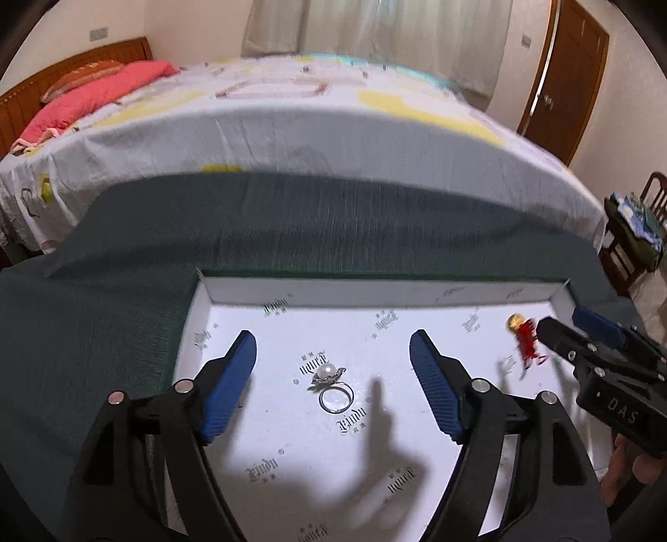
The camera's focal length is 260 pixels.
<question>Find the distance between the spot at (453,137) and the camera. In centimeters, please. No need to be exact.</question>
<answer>Approximately 30 cm.</answer>
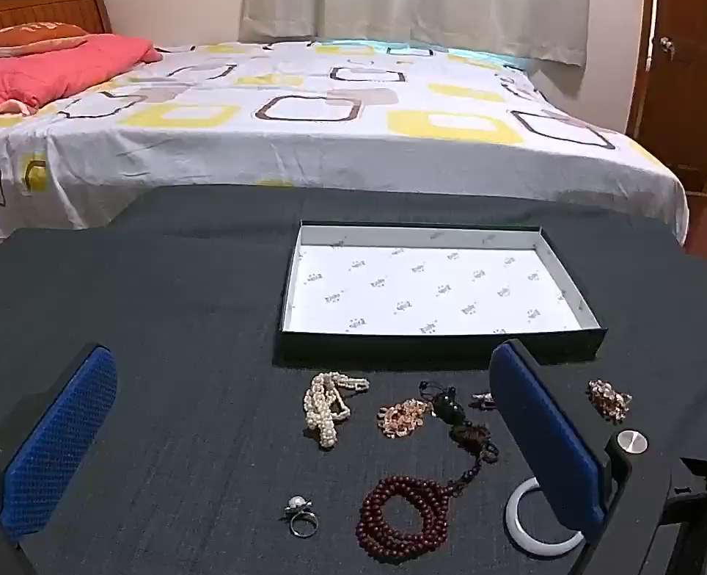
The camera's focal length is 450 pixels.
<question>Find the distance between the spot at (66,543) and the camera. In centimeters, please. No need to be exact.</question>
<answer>Approximately 24 cm.</answer>
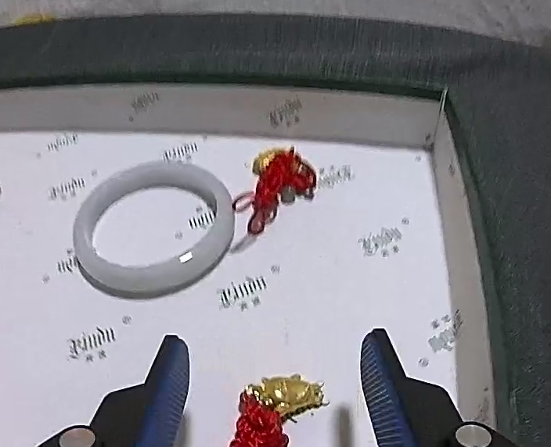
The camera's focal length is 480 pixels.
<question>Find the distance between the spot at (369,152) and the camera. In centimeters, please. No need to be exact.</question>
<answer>Approximately 23 cm.</answer>
